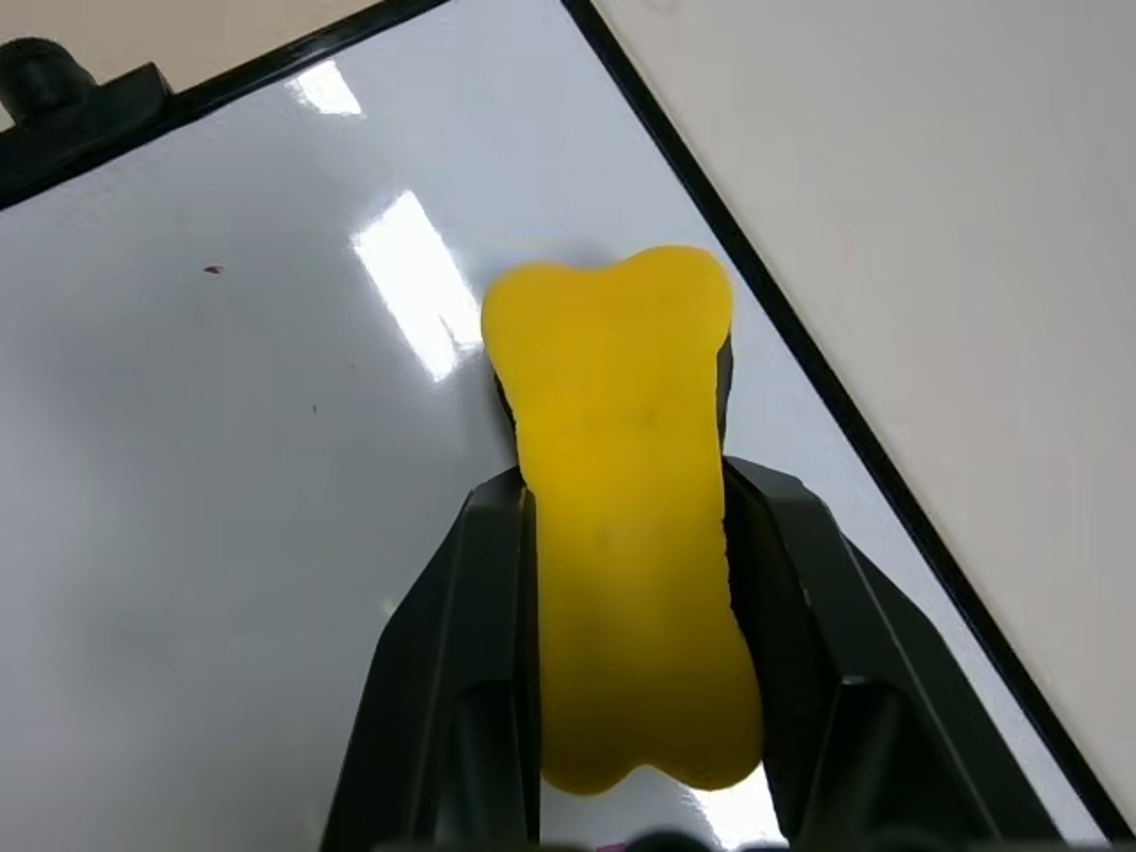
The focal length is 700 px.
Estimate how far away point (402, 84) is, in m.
0.12
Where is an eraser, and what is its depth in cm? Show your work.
Location: (625, 513)
Edge pixels: (604, 266), (638, 767)
Apparent size = sqrt((638 - 604)**2 + (767 - 266)**2) = 502 px
Actual size ~ 6.4 cm
Distance from the camera = focal length * actual size / apparent size = 700 * 6.4 / 502 = 8.9 cm
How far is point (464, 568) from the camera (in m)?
0.07
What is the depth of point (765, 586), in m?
0.08
